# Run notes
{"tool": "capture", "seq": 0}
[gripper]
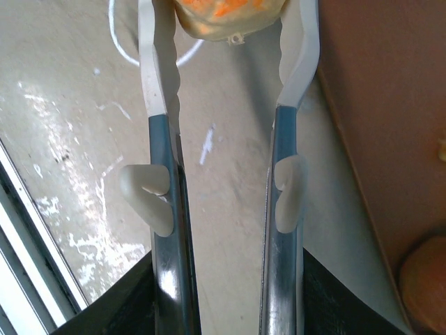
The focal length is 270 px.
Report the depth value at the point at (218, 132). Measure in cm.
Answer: 24.4 cm
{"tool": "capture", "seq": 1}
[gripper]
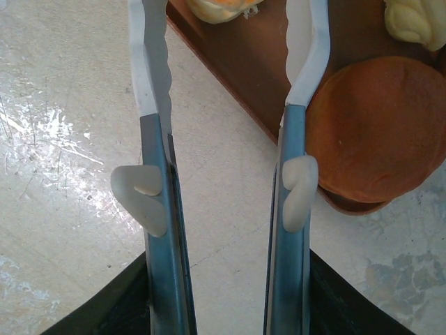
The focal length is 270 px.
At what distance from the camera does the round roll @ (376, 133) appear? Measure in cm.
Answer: 14.6 cm
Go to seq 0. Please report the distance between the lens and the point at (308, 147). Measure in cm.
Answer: 25.7 cm
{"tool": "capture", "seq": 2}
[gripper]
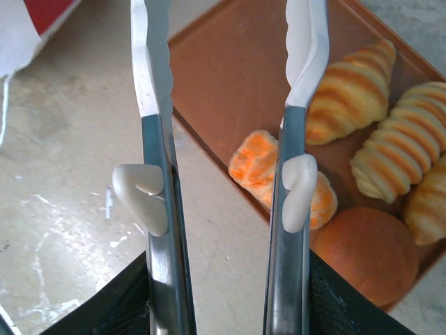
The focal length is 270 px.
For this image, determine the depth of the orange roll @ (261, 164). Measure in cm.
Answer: 26.2 cm
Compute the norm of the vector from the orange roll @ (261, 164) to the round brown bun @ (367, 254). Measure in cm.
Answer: 12.3 cm
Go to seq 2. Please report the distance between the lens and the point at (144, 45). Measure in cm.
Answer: 9.3 cm
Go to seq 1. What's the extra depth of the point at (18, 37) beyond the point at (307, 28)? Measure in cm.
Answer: 5.8 cm
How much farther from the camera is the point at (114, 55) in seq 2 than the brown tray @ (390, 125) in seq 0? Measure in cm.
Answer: 7.5 cm
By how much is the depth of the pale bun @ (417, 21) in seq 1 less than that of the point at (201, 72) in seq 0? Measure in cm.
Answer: 8.5 cm
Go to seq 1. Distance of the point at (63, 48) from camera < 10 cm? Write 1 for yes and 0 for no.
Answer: 0
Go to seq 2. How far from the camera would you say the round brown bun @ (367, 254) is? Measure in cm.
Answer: 24.2 cm
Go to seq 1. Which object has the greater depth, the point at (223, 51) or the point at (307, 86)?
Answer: the point at (223, 51)
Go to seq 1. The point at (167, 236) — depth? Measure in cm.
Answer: 7.8 cm
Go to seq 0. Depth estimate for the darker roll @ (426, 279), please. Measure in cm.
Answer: 24.4 cm
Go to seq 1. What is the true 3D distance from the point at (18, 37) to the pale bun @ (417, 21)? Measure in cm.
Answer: 22.4 cm
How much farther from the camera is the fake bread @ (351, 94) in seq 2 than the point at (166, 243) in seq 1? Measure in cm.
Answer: 19.8 cm
